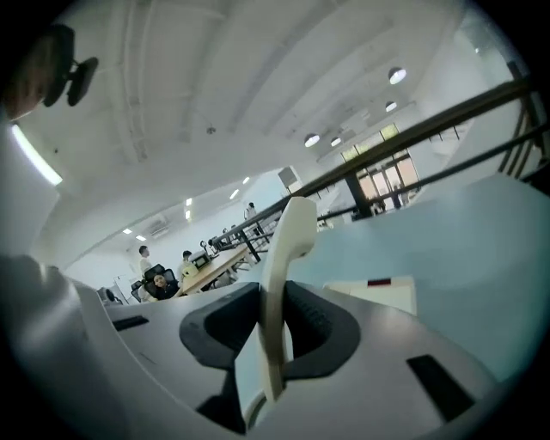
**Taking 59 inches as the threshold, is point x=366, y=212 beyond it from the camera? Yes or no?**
no

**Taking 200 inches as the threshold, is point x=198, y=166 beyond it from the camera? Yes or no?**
no

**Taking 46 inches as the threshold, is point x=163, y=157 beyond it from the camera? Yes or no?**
yes

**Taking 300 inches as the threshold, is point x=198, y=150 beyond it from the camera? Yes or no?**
no

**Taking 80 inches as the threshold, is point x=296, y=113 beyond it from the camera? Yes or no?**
yes

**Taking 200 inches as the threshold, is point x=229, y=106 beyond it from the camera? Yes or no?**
no

